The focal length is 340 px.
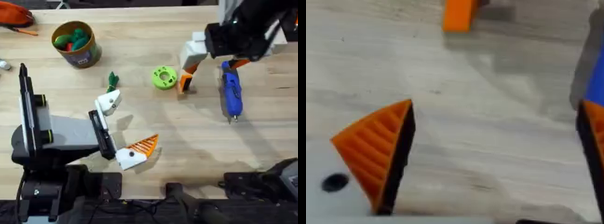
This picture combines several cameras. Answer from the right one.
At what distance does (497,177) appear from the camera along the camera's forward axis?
0.430 m

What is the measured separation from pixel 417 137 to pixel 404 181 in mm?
72

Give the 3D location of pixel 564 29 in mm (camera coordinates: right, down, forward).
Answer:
(109, -83, 329)

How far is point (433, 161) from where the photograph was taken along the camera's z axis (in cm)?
43.1

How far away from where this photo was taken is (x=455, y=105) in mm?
388

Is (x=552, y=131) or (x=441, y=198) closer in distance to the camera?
(x=552, y=131)

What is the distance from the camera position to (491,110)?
0.385m

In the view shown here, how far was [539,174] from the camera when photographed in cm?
41.8

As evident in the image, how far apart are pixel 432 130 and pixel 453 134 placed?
26 millimetres

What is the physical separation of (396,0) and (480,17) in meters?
0.085

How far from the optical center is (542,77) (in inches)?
14.04

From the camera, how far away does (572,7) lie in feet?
1.041

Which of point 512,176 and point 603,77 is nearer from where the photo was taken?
point 603,77

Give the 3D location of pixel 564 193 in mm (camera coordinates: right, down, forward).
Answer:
(139, 104, 428)

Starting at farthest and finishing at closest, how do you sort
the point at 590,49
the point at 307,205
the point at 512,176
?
the point at 512,176 > the point at 590,49 > the point at 307,205

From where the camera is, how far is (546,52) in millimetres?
343

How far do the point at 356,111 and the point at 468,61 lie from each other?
14.7 centimetres

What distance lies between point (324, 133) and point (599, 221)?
0.368 meters

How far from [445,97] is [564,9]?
0.519 ft

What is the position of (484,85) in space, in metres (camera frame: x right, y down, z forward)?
(0.032, -0.029, 0.371)

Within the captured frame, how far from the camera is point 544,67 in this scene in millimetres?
351

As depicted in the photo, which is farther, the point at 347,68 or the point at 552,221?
the point at 552,221

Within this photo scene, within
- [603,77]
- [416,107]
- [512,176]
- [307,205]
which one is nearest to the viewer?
[307,205]
